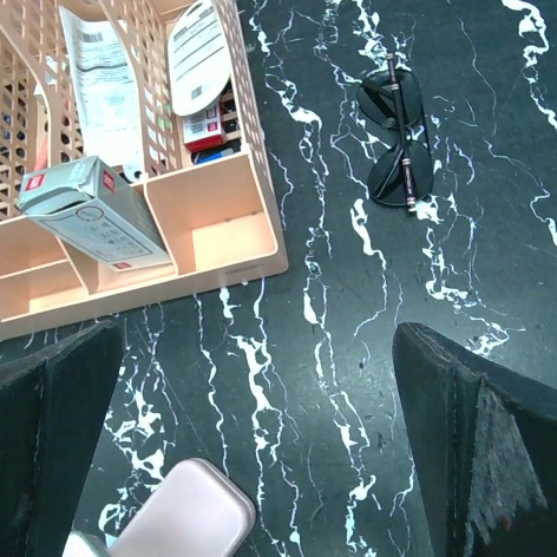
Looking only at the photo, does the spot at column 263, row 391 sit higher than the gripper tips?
no
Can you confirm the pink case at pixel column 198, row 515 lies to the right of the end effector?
no
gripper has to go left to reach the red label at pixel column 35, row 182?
yes
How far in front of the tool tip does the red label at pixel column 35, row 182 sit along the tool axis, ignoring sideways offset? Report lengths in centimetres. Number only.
15
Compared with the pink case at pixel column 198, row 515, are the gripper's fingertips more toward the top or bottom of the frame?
top
